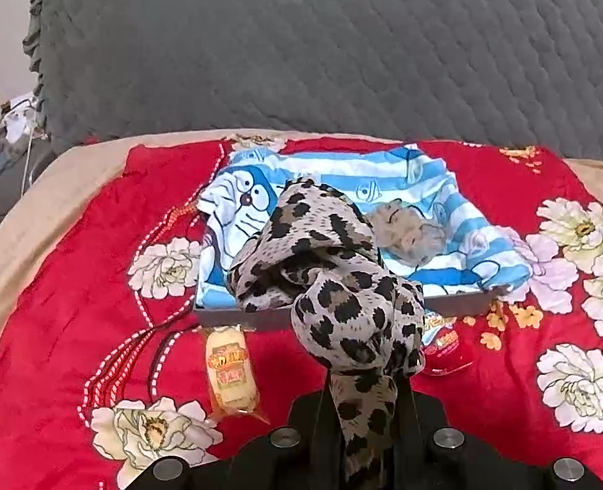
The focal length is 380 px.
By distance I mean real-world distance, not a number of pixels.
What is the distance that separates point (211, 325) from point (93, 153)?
1.702ft

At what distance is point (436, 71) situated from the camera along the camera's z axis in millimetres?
661

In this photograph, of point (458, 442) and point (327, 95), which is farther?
point (327, 95)

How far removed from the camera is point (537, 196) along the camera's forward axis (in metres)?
0.510

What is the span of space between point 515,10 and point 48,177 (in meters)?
0.947

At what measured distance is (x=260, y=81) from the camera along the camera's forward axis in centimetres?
68.6

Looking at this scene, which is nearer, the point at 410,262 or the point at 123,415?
the point at 123,415

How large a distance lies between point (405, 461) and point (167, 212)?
18.67 inches

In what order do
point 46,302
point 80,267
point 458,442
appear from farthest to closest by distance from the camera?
point 80,267 → point 46,302 → point 458,442

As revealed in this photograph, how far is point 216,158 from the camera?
59.2 cm

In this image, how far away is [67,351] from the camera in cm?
34.4

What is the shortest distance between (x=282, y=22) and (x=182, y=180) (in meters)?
0.341

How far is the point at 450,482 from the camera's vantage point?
6.3 cm

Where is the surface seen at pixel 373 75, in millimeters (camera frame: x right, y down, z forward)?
(126, -323, 675)

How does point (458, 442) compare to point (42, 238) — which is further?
point (42, 238)

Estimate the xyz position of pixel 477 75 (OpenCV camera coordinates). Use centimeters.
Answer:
(33.6, -34.6, 65.7)

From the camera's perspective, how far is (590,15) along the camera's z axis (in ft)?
1.791

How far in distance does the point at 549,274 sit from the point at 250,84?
60.1 cm

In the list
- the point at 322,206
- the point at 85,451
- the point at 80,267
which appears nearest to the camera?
the point at 322,206

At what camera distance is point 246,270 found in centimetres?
9.7

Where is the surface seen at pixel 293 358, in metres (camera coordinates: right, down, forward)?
(-0.009, 0.104, 0.345)

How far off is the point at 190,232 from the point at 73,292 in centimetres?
16.5

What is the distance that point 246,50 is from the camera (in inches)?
25.75
